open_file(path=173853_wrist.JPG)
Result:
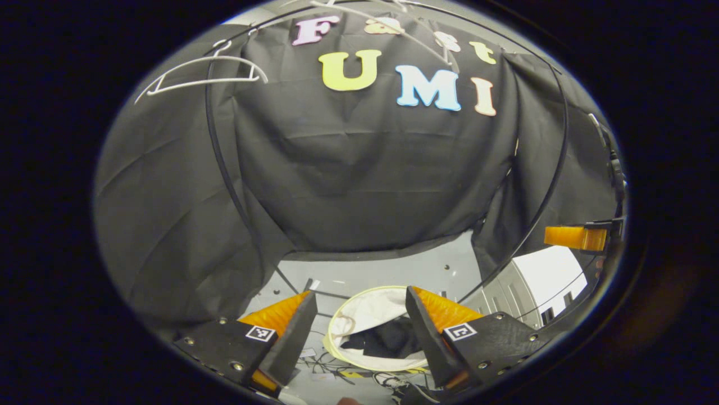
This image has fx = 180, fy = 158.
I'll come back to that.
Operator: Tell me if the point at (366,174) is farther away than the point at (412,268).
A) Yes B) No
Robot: B
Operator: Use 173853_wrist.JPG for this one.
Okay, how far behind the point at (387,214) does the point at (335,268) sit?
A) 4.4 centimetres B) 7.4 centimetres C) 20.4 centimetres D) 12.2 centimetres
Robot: C
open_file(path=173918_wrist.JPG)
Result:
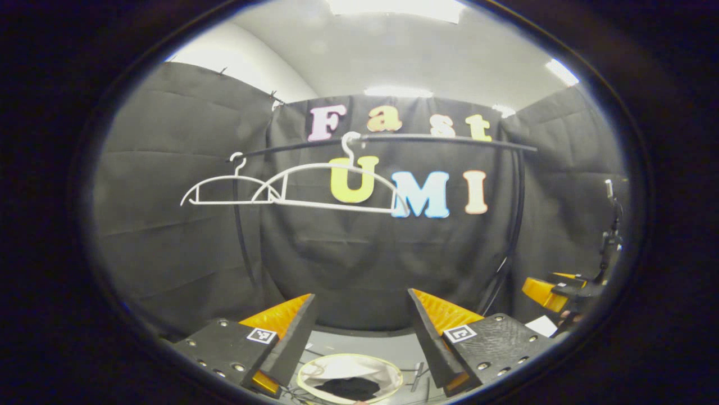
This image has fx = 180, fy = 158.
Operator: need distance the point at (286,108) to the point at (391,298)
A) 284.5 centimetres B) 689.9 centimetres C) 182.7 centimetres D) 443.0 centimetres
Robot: C
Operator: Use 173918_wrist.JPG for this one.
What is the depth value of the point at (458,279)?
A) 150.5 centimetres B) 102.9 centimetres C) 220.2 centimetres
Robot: B
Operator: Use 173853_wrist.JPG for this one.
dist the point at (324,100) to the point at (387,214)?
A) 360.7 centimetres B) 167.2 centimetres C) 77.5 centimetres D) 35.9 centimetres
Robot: C
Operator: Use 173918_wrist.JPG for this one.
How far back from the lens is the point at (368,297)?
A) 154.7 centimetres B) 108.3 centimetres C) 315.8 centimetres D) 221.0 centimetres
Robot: B
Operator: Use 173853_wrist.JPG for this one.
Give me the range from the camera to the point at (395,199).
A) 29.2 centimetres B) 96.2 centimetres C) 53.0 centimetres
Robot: B
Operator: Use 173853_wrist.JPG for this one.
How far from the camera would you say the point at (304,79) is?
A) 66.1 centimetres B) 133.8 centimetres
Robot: A
